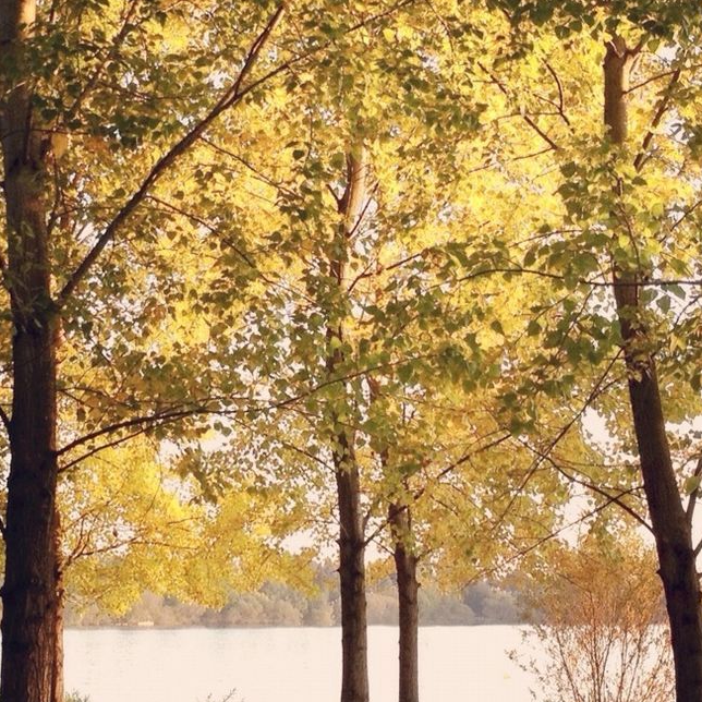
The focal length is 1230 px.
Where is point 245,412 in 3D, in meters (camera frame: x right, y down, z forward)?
(-0.83, 0.48, 9.62)

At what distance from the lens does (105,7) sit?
9200 millimetres

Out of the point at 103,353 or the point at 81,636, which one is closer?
the point at 103,353

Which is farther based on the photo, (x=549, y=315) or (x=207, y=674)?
(x=207, y=674)

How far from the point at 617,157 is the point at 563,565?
43.0 feet

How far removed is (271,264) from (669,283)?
390 centimetres

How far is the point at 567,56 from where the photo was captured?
13145mm

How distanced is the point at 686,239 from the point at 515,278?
2.21 m

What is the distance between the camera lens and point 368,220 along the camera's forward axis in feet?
58.6

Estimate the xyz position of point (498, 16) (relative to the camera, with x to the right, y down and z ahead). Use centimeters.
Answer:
(139, -318, 1180)

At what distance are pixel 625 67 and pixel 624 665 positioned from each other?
12622 millimetres

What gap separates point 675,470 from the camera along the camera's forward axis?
13.8 m

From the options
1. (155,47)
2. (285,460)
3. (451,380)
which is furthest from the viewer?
(285,460)

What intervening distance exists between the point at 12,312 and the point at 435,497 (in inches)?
335

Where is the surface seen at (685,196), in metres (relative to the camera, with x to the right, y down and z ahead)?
(3.37, -1.57, 12.82)

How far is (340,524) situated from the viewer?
57.1 ft

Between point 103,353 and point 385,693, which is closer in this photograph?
point 103,353

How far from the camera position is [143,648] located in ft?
197

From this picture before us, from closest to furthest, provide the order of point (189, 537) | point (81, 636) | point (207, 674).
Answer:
point (189, 537) → point (207, 674) → point (81, 636)

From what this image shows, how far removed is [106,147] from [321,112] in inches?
96.5

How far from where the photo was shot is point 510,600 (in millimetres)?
26085

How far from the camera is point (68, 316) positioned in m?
9.42

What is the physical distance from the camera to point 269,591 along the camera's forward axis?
70.3m
